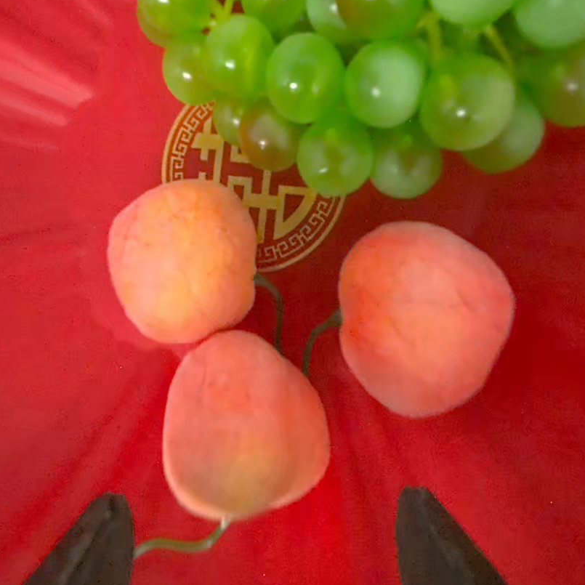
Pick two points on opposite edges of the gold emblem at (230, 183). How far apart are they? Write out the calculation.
Physical size: about 5.8 cm
Opposite edges: (167, 140), (318, 245)
Size in pixels = sqrt((318 - 167)^2 + (245 - 140)^2) = 184 px
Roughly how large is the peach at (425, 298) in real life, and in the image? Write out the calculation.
Physical size: about 4.0 cm
Opposite edges: (375, 397), (458, 236)
Size in pixels = sqrt((458 - 375)^2 + (397 - 236)^2) = 181 px
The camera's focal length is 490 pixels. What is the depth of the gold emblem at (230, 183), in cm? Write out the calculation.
Distance = focal length * physical size / size in pixels = 490 * 5.8 / 184 = 15.4 cm
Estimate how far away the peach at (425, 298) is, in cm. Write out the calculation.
Distance = focal length * physical size / size in pixels = 490 * 4.0 / 181 = 10.8 cm
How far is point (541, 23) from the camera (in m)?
0.097
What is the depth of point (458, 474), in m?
0.120
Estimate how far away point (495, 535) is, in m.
0.109
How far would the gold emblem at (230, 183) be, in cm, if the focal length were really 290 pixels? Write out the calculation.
Distance = focal length * physical size / size in pixels = 290 * 5.8 / 184 = 9.1 cm
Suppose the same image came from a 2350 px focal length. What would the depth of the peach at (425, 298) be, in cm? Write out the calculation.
Distance = focal length * physical size / size in pixels = 2350 * 4.0 / 181 = 51.9 cm
